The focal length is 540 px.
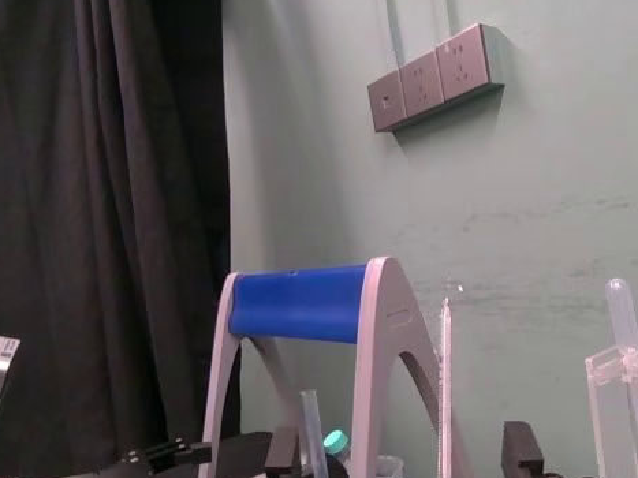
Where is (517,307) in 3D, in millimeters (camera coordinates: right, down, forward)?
(297, 104, 781)

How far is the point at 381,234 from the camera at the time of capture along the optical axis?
3.361 feet

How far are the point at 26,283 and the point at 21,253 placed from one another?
0.065 m

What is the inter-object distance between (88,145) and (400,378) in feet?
2.587

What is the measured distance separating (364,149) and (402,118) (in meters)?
0.161

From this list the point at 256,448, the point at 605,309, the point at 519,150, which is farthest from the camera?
the point at 256,448

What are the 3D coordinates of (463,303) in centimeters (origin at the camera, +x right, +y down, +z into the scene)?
(24.0, 10.7, 87.0)

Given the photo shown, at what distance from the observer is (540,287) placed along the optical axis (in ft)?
2.443

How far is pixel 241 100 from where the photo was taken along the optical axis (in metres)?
1.433

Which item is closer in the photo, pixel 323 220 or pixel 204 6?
pixel 323 220

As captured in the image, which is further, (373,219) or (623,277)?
(373,219)

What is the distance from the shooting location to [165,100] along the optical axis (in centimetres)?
107.3

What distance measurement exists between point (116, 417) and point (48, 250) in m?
0.394

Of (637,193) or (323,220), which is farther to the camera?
(323,220)

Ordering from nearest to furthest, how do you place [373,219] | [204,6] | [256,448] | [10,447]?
[256,448], [373,219], [10,447], [204,6]

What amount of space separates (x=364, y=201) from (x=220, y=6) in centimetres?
70.4

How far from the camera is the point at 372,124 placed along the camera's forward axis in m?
1.012

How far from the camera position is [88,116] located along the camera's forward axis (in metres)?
1.148

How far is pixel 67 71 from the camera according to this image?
1.250 meters

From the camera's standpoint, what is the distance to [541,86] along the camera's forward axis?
2.327ft

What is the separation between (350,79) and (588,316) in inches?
24.66

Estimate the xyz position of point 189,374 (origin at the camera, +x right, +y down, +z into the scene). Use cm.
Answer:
(-23.7, 25.1, 101.0)

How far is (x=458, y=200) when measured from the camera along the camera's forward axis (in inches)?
33.69
